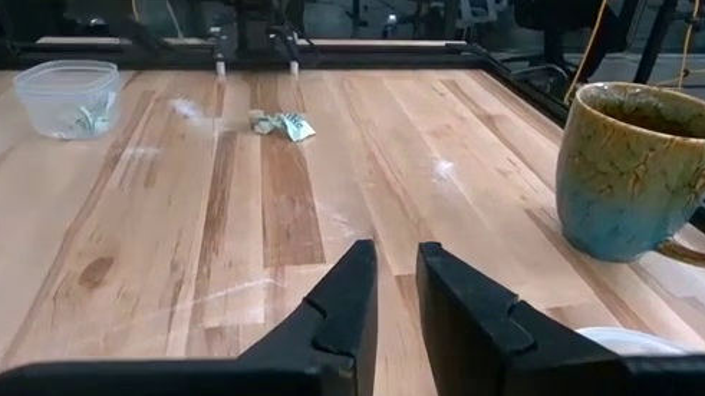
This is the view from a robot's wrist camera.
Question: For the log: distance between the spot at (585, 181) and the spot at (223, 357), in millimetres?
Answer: 258 millimeters

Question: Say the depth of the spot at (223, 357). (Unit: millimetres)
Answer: 259 millimeters

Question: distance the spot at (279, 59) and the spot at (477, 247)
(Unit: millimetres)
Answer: 461 millimeters

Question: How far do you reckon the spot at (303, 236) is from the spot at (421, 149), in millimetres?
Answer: 190 millimeters

